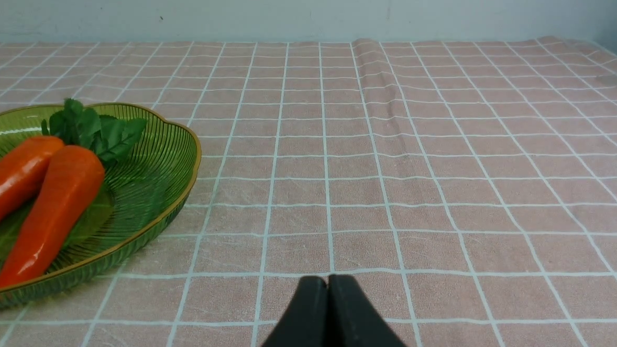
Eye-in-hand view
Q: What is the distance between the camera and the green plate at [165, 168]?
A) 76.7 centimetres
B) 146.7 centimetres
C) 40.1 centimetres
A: C
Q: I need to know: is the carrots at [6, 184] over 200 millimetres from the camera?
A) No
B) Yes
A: B
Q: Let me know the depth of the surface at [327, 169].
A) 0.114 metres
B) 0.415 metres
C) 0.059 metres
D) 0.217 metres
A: B
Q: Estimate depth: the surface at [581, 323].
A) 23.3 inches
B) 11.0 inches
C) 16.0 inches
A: B
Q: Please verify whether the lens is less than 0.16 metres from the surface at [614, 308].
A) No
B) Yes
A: A
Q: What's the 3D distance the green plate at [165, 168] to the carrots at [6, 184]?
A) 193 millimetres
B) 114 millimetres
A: B
